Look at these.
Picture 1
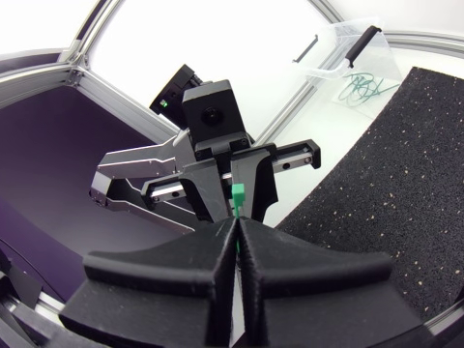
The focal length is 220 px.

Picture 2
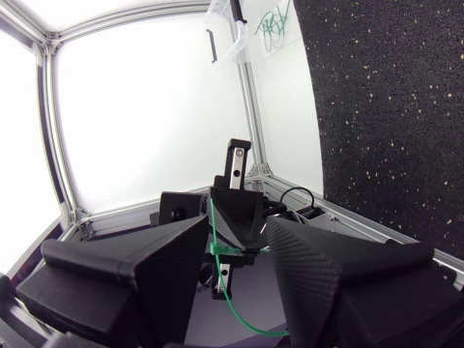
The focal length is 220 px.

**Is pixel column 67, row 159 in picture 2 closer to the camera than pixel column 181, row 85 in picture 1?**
nope

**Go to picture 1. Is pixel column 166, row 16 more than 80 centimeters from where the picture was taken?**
nope

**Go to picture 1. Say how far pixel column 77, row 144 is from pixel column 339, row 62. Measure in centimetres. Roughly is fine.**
201

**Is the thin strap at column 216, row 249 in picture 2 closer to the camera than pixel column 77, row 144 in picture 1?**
yep

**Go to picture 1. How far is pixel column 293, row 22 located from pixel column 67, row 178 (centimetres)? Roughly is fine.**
172

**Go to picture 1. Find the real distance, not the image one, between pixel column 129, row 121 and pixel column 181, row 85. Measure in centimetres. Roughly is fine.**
56

